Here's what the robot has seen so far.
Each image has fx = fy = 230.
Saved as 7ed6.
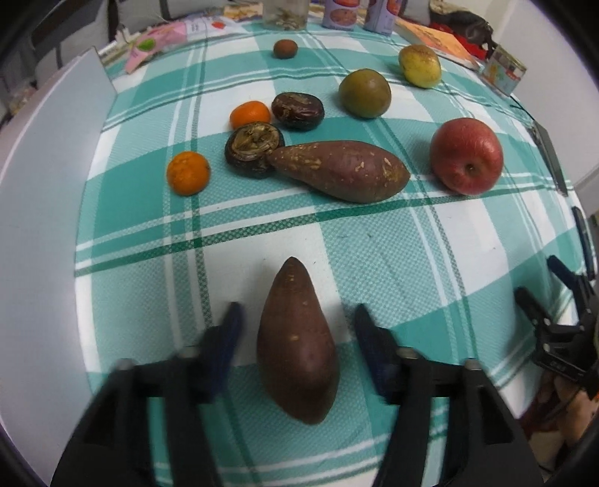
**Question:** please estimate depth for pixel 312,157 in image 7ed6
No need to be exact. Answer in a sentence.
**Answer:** The image puts pixel 312,157 in image 7ed6 at a depth of 5 in.

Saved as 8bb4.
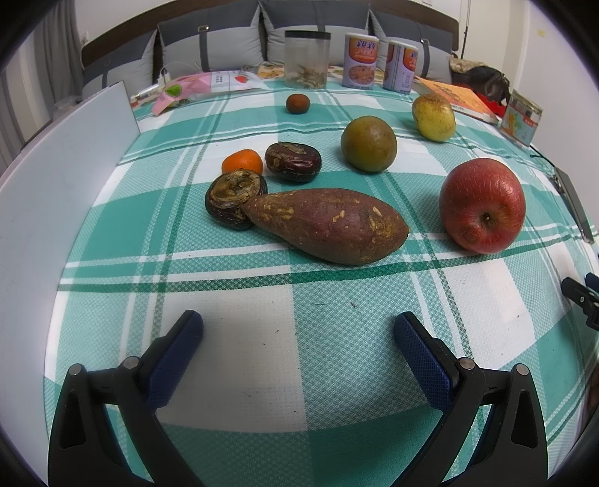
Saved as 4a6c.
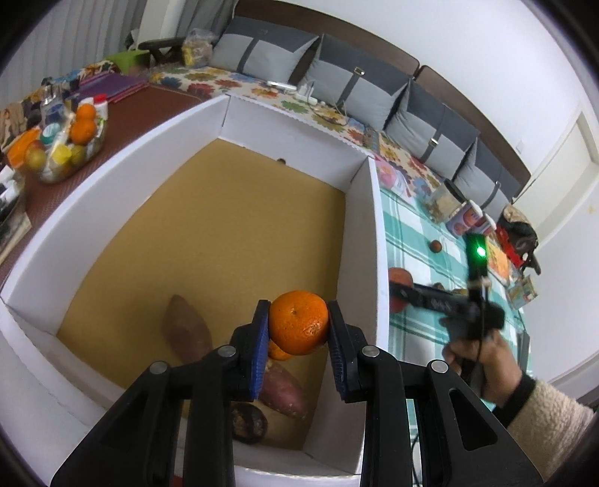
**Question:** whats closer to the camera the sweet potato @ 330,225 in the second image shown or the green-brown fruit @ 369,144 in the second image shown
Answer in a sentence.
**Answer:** Looking at the sweet potato @ 330,225 in the second image shown and the green-brown fruit @ 369,144 in the second image shown, the camera sits closer to the sweet potato.

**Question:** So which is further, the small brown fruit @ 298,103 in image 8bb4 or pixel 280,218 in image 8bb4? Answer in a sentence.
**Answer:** Of the two, the small brown fruit @ 298,103 in image 8bb4 and pixel 280,218 in image 8bb4, the farther is the small brown fruit @ 298,103 in image 8bb4.

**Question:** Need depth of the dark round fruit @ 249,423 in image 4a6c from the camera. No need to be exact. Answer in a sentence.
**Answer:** The dark round fruit @ 249,423 in image 4a6c is at a depth of 6 in.

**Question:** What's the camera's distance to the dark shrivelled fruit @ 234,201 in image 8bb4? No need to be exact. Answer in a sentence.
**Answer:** From the lens, the dark shrivelled fruit @ 234,201 in image 8bb4 is about 5 in away.

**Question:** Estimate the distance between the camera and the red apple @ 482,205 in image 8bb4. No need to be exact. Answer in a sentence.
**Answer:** The camera is separated from the red apple @ 482,205 in image 8bb4 by 4 in.

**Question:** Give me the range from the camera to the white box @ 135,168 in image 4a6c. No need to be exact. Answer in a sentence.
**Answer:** The white box @ 135,168 in image 4a6c is at a depth of 8 in.

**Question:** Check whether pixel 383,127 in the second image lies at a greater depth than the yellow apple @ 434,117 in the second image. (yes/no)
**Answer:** No

